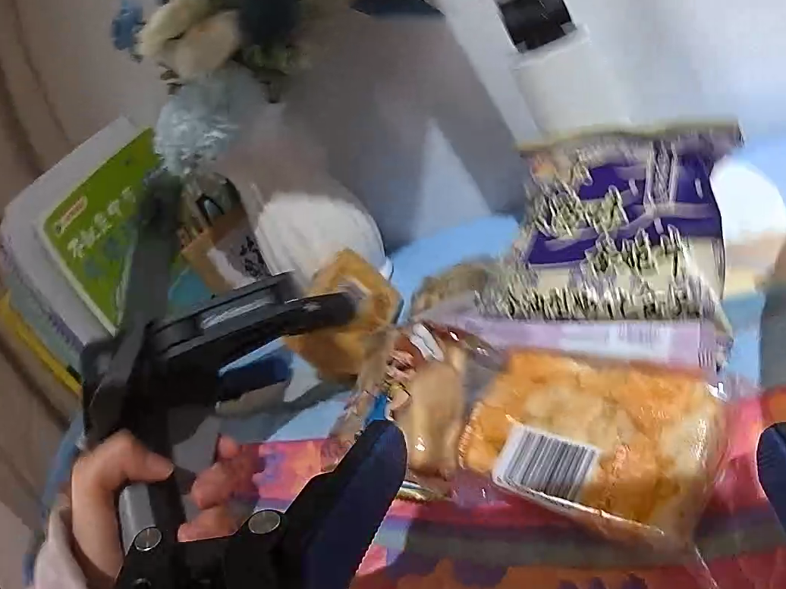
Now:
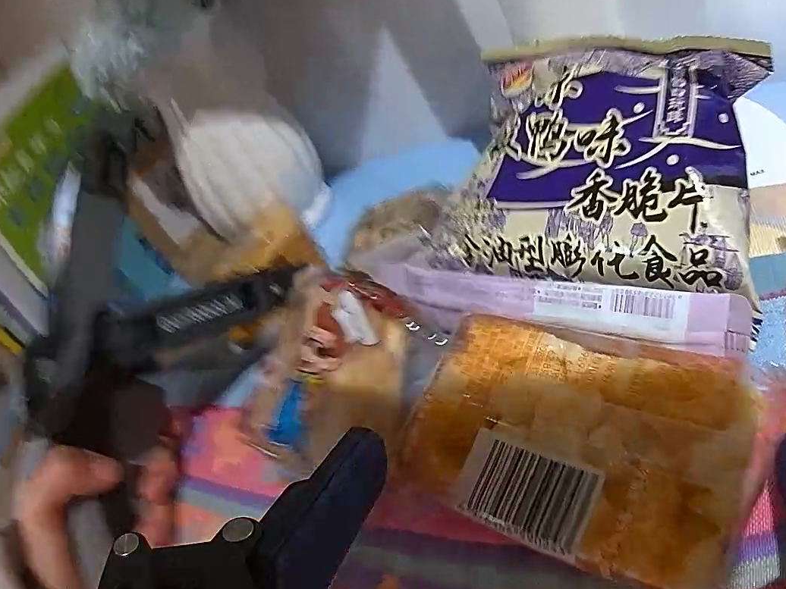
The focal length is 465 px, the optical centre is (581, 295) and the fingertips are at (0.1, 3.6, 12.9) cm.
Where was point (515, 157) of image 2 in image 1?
[542, 229]
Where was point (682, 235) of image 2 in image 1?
[667, 279]
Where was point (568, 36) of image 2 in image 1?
[580, 125]
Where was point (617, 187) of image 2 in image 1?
[618, 246]
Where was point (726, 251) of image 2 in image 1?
[700, 288]
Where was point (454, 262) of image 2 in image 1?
[501, 315]
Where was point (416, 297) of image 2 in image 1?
[473, 336]
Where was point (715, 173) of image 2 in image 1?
[692, 229]
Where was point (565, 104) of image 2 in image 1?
[577, 185]
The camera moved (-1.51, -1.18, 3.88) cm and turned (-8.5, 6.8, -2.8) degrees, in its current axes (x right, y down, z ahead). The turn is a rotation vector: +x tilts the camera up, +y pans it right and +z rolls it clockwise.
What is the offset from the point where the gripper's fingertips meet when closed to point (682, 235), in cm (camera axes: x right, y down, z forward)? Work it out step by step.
In image 1: (667, 279)
Lens distortion: small
With the camera's turn undone = (667, 279) rotated by (8.5, -6.8, 2.8) degrees = (614, 213)
Disparity in x = 614 - 682 = -68 px
Pixels from centre = 614 - 581 = 33 px
Depth = (focal length * move right - pixels from centre * move ahead) / disparity = (465 * (-1.51) - 33 * 3.88) / (-68) = (-702.15 - 128.04) / (-68) = -830.19 / (-68) = 12.2 cm
Right of the camera = (x - centre x) * depth / focal length = (682 - 581) * 12.2 / 465 = 2.6 cm
Down from the camera = (y - centre y) * depth / focal length = (235 - 295) * 12.2 / 465 = -1.6 cm
From the fingertips = (right, down, depth) - fingertips = (2.6, -1.6, 12.2) - (0.1, 3.6, 12.9) = (2.5, -5.2, -0.7) cm
Between the fingers? no
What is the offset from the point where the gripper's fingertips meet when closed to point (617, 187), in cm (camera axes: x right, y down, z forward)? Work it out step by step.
In image 1: (618, 246)
Lens distortion: small
With the camera's turn undone = (618, 246) rotated by (8.5, -6.8, 2.8) degrees = (567, 175)
Disparity in x = 567 - 617 = -50 px
Pixels from centre = 567 - 581 = -14 px
Depth = (focal length * move right - pixels from centre * move ahead) / disparity = (465 * (-1.51) - (-14) * 3.88) / (-50) = (-702.15 - (-54.32)) / (-50) = -647.83 / (-50) = 13.0 cm
Right of the camera = (x - centre x) * depth / focal length = (617 - 581) * 13.0 / 465 = 1.0 cm
Down from the camera = (y - centre y) * depth / focal length = (187 - 295) * 13.0 / 465 = -3.0 cm
From the fingertips = (right, down, depth) - fingertips = (1.0, -3.0, 13.0) - (0.1, 3.6, 12.9) = (0.9, -6.6, 0.1) cm
Between the fingers? no
